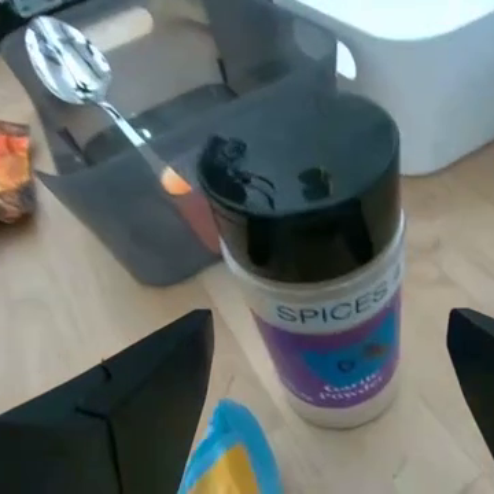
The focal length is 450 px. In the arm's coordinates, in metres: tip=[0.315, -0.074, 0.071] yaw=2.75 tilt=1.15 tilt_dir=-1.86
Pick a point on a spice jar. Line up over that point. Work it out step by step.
Spice jar: pixel (319, 261)
Spot straight below the gripper: (328, 325)
Error right in the image ≈ 0.001 m
Error up in the image ≈ 0.005 m
Image right, in the arm's axes = (cos(yaw), sin(yaw)) = (cos(2.75), sin(2.75)) = (-0.924, 0.382)
Image up, in the arm's axes = (-sin(yaw), cos(yaw)) = (-0.382, -0.924)
Move = error right * image right + error up * image up = 0.001 * (-0.924, 0.382) + 0.005 * (-0.382, -0.924) = (-0.003, -0.004) m
Target = tip + move = (0.315, -0.074) + (-0.003, -0.004) = (0.312, -0.078) m
Length of the move = sqrt((-0.003)^2 + (-0.004)^2) = 0.005 m
Lined up before the move (within 0.02 m)? 0.005 < 0.02, so yes
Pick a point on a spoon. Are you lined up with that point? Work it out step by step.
Spoon: pixel (72, 61)
Spot straight below the gripper: (328, 325)
Error right in the image ≈ -0.147 m
Error up in the image ≈ 0.218 m
Image right, in the arm's axes = (cos(yaw), sin(yaw)) = (cos(2.75), sin(2.75)) = (-0.924, 0.382)
Image up, in the arm's axes = (-sin(yaw), cos(yaw)) = (-0.382, -0.924)
Move = error right * image right + error up * image up = -0.147 * (-0.924, 0.382) + 0.218 * (-0.382, -0.924) = (0.053, -0.258) m
Target = tip + move = (0.315, -0.074) + (0.053, -0.258) = (0.368, -0.332) m
Length of the move = sqrt(0.053^2 + (-0.258)^2) = 0.263 m
Lined up (within 0.02 m)? 0.263 >= 0.02, so no
